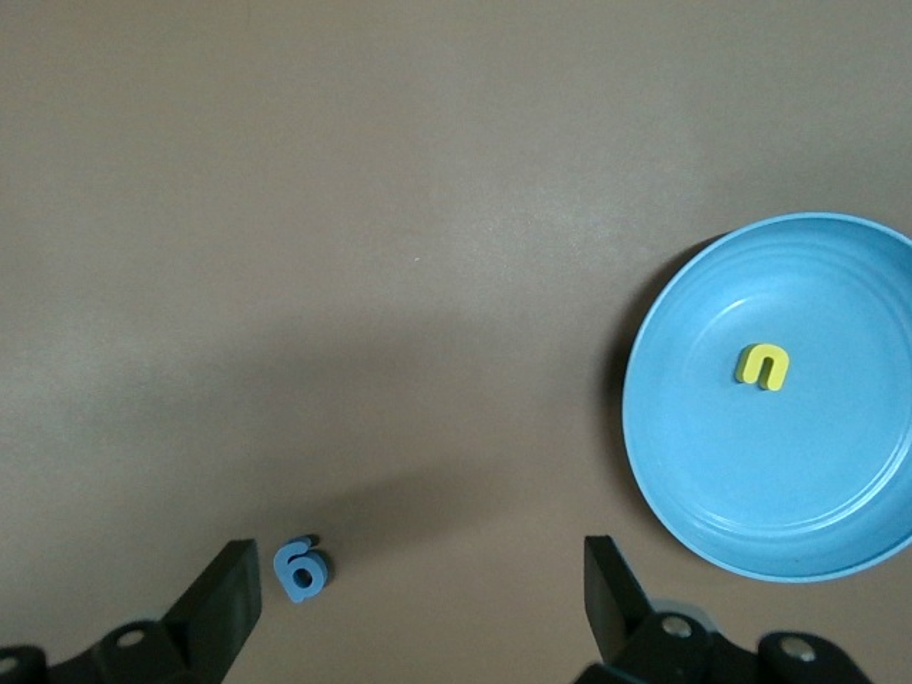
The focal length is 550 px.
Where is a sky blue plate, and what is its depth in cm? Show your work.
Position in the image: (840, 498)
Endpoints: (766, 220), (766, 580)
Size in pixels = 580 - 220 = 360 px
True size: about 19.1 cm
Distance from the camera = focal length * true size / size in pixels = 550 * 19.1 / 360 = 29.2 cm
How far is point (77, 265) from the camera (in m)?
0.29
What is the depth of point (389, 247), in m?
0.30
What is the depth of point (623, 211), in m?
0.30
